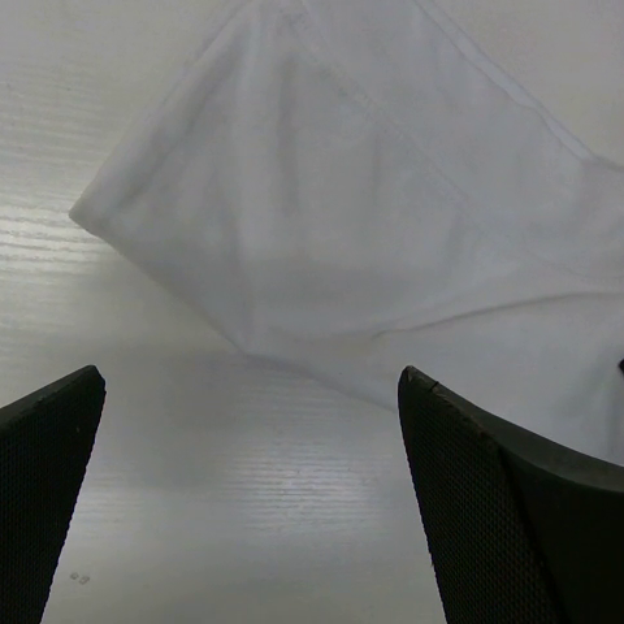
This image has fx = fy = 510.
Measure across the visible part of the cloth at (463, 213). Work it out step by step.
Physical size ≈ 20.2 cm
Edge pixels: (336, 385), (542, 107)
Size in pixels = √((542 − 336)² + (385 − 107)²) = 346 px
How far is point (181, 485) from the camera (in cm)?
25.1
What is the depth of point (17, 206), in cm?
22.0
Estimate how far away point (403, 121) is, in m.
0.269
